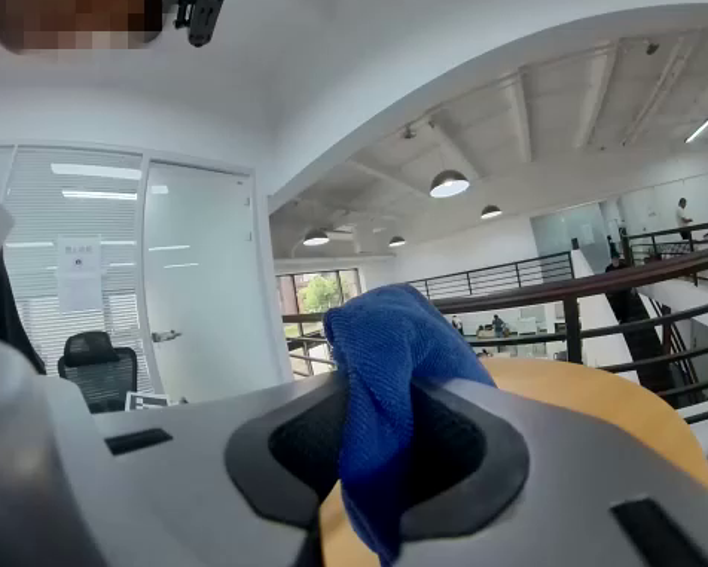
Pixel 311,72 appears at a camera distance of 164cm.
Ranking pixel 530,125 and pixel 278,317 by depth, the farther comes out as pixel 530,125.
Pixel 354,170 sits 425cm from the camera.
Checking pixel 255,286 against pixel 551,185, the one with less depth is pixel 255,286.
Pixel 258,149 appears at a camera distance of 202cm.
